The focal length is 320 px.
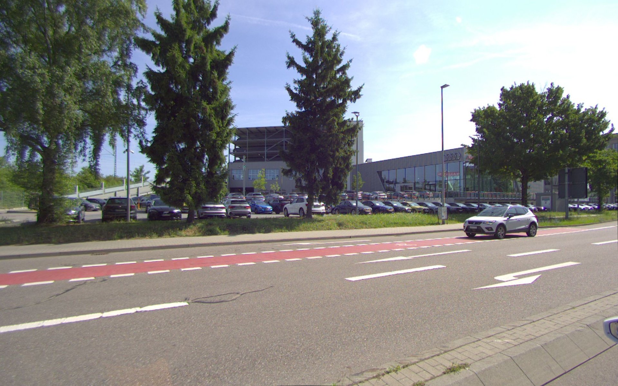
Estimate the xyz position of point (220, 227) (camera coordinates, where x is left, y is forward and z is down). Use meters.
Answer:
(4.63, 16.26, 1.61)

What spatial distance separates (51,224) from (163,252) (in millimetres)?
8394

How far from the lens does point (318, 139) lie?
18409 mm

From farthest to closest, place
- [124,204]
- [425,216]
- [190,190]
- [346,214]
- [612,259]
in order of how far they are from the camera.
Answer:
[425,216] → [346,214] → [124,204] → [190,190] → [612,259]

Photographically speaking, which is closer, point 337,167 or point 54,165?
point 54,165

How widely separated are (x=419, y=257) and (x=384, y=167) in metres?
70.9

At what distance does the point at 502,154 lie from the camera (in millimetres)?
31849

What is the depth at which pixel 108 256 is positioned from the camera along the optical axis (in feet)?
31.3

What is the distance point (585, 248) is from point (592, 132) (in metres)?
29.1

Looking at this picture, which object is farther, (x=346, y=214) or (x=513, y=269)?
(x=346, y=214)

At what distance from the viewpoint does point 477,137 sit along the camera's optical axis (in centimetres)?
3678

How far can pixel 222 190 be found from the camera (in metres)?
16.9

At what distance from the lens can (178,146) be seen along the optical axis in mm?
15976

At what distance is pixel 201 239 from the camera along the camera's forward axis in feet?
42.5

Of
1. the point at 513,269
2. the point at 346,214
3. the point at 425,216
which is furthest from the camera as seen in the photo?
the point at 425,216

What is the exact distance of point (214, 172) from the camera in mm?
16584

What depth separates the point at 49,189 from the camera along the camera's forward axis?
15217mm

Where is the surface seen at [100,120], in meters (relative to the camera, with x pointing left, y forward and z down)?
(8.31, 12.47, -2.82)

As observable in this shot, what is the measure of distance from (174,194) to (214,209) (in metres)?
5.39

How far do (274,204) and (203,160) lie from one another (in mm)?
18979

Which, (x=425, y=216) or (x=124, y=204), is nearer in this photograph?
(x=124, y=204)

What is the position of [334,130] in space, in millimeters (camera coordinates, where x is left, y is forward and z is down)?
(-1436, 19443, -3811)

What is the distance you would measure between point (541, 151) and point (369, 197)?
933 inches
